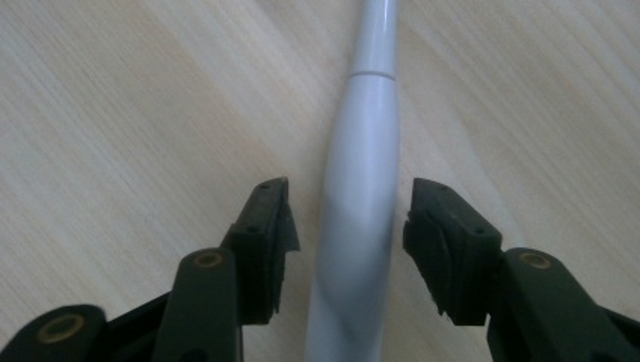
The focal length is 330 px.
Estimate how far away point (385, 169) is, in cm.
11.2
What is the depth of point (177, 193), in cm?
12.4
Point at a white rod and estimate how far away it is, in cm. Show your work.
Position in the image: (361, 175)
Edge pixels: (325, 178), (395, 185)
Size in the image = √((395 - 325)² + (185 - 178)²) = 70 px
Physical size ≈ 2.4 cm
Distance = focal length · physical size / size in the image = 330 · 2.4 / 70 = 11.3 cm
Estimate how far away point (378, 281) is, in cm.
10.4
